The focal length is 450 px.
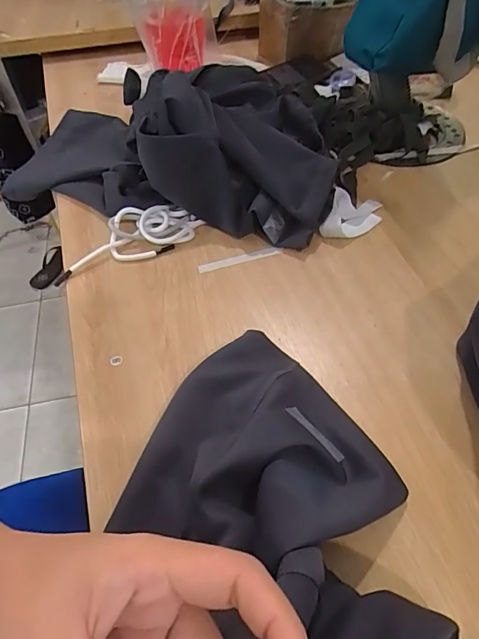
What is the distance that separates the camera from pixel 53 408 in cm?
127.1

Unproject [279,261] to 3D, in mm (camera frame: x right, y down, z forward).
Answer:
(45, -64, 498)

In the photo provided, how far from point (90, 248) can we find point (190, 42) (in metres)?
0.45

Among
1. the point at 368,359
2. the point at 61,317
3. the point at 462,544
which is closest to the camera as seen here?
the point at 462,544

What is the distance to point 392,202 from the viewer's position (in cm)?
54.9

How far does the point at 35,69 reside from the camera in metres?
1.00

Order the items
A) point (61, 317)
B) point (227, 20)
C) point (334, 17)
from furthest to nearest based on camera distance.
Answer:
point (61, 317) → point (227, 20) → point (334, 17)

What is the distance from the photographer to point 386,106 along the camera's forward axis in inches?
23.84

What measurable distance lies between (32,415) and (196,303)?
1.01 metres

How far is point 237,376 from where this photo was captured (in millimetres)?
380

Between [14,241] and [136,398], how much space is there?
159.7 centimetres

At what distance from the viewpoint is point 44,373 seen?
129.7 cm

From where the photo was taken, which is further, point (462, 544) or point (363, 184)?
point (363, 184)

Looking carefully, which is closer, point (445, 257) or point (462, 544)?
point (462, 544)

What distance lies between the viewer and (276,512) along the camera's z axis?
0.907 ft

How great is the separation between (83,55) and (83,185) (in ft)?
1.50

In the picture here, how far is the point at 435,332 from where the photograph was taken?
1.384 ft

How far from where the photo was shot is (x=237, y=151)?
0.50 metres

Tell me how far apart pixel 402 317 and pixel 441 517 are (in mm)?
187

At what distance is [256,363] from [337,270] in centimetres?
15.9

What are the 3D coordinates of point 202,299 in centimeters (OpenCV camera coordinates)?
(-3.9, -2.1, 46.5)

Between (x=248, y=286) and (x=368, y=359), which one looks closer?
(x=368, y=359)

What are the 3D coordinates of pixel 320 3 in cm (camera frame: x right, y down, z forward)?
(13.0, -50.9, 71.8)
